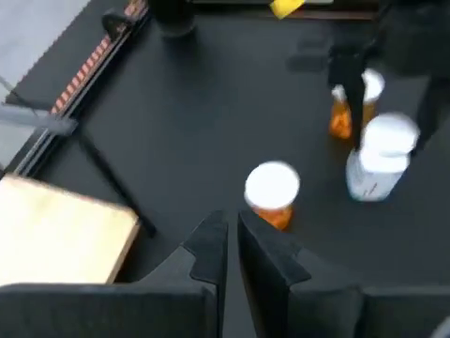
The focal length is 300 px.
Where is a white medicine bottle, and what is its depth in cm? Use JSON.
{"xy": [379, 162], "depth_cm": 27.0}
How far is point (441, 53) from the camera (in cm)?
18.8
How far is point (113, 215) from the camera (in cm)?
31.2
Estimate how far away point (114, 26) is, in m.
0.56
